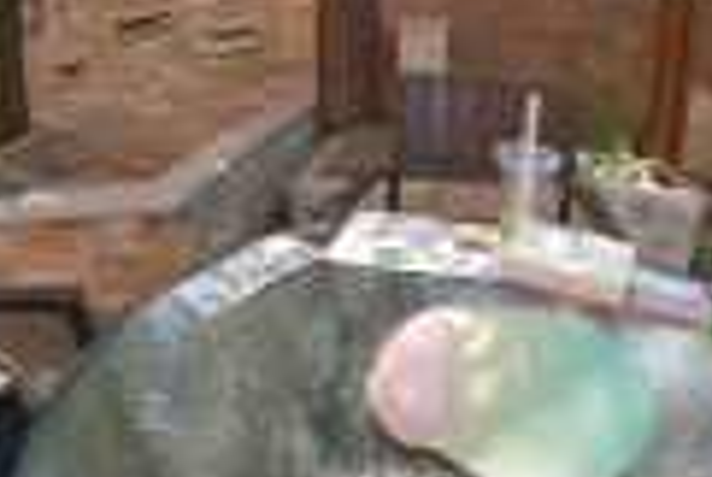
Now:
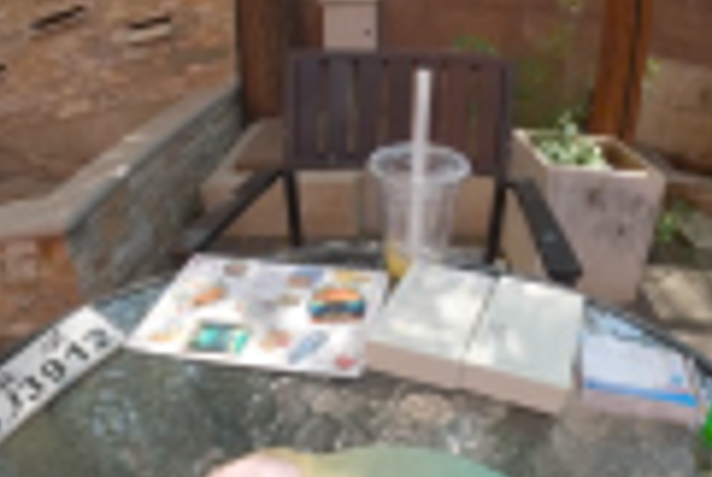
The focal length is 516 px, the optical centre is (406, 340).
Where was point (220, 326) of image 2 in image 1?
[393, 250]
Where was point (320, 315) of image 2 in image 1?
[462, 248]
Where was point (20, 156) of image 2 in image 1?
[97, 150]
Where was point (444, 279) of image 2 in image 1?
[546, 229]
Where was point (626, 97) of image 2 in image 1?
[674, 126]
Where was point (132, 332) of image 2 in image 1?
[325, 250]
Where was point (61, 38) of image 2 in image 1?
[144, 42]
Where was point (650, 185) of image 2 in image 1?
[691, 204]
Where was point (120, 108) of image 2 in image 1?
[201, 113]
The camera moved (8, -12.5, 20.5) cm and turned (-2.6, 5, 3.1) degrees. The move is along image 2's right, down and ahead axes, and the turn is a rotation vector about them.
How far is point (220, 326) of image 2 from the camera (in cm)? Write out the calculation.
Same point in image 1: (393, 250)
Lens distortion: too large to triangulate
Estimated depth: about 42.2 cm
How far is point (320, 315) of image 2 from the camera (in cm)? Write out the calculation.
Same point in image 1: (462, 248)
Lens distortion: small
Without the rotation = (462, 248) rotated by (2.6, -5, -3.1) degrees = (411, 222)
Shift in y = 222 - 315 = -93 px
Pixels from centre = 222 - 340 = -118 px
Depth = (focal length * move down - pixels from centre * move ahead) / shift = (516 * (-12.5) - (-118) * 20.5) / (-93) = (-6450 - (-2419)) / (-93) = -4031 / (-93) = 43.3 cm
